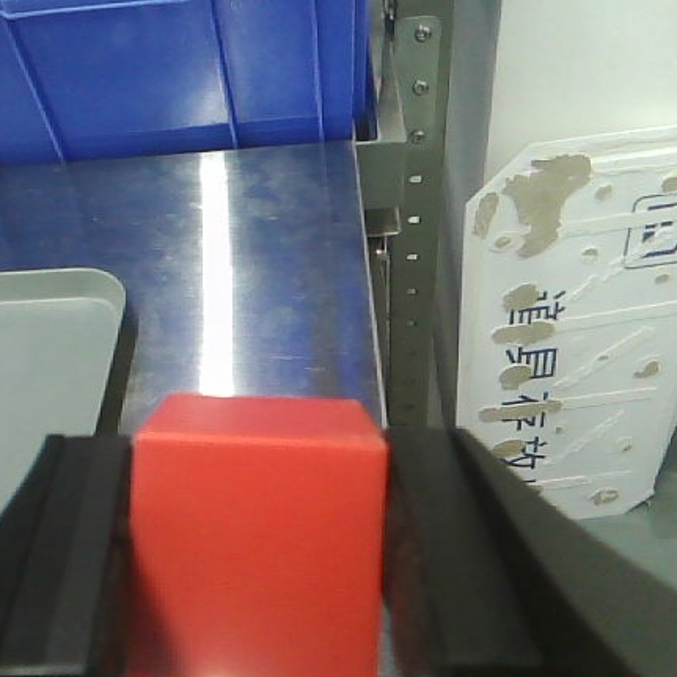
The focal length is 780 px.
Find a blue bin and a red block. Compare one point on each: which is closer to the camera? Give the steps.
Blue bin: pixel (197, 36), depth ~ 50.8 cm
Red block: pixel (256, 515), depth ~ 9.9 cm
Comparison: 9.9 < 50.8
Closer to the camera: red block
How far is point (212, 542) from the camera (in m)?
0.100
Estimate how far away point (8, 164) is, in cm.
59.6
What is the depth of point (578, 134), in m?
0.795
